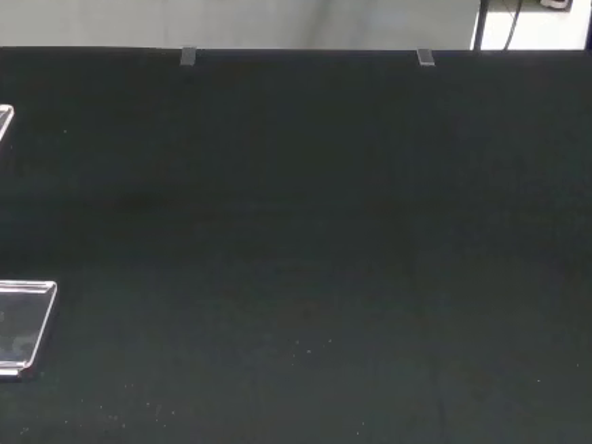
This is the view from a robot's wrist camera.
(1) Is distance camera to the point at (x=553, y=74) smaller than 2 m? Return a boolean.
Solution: True
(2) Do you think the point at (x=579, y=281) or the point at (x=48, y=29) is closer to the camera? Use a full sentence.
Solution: Comparing the point at (x=579, y=281) with the point at (x=48, y=29), the nearer to the camera is the point at (x=579, y=281).
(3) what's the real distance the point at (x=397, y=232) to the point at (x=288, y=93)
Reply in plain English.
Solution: Straight-line distance, the point at (x=397, y=232) to the point at (x=288, y=93): 0.277 m.
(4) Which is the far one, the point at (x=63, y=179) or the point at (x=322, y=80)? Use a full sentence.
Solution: Comparing how far the point at (x=63, y=179) and the point at (x=322, y=80) are from the camera, the farther is the point at (x=322, y=80).
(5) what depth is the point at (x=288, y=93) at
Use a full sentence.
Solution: The camera sees the point at (x=288, y=93) at a depth of 0.986 m.
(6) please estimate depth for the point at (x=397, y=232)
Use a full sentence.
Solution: The photo places the point at (x=397, y=232) at a depth of 0.788 m.
